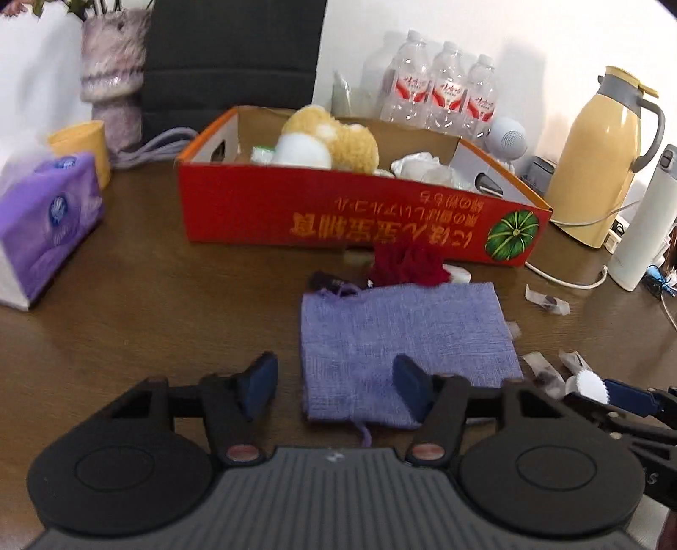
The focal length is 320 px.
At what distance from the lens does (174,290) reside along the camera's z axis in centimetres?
19.9

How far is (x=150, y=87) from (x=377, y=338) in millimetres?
453

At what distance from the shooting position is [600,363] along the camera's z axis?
8.16 inches

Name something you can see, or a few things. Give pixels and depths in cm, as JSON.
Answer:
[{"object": "box", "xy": [338, 211], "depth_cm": 23.2}, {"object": "tabletop", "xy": [147, 317], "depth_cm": 17.7}]

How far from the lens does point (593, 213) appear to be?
37.4cm

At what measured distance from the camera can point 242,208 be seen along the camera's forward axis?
0.22 metres

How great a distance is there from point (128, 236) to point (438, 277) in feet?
0.85

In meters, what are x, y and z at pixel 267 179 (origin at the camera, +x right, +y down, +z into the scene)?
(-0.048, -0.072, 0.208)

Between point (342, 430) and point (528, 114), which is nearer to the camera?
point (342, 430)

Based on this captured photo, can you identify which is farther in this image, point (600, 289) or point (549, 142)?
point (549, 142)

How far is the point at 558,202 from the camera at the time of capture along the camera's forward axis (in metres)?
0.42

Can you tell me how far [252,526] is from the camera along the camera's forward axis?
3.9 cm

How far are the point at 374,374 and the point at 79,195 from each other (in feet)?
0.90

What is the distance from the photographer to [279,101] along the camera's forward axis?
1.219ft

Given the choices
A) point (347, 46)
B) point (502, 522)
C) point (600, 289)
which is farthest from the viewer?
point (347, 46)

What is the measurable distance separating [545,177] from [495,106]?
16.7 cm

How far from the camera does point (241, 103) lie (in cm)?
36.9

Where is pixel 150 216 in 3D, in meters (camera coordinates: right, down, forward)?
(-0.179, -0.064, 0.262)
